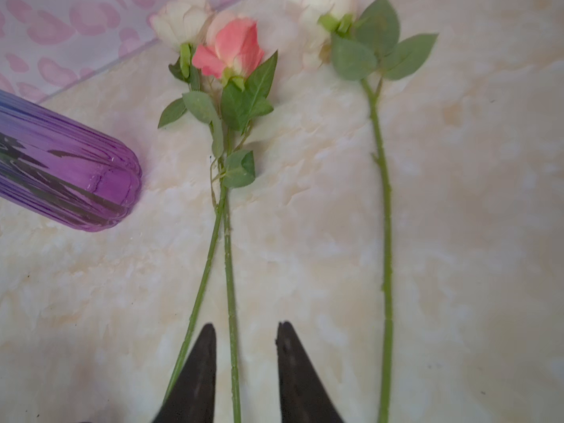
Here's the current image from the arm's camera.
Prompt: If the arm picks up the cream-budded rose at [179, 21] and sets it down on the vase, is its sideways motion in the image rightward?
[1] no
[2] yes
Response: 1

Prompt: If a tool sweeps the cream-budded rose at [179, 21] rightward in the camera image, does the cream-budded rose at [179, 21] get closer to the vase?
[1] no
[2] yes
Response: 1

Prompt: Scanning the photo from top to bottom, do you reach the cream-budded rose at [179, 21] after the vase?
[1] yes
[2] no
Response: 2

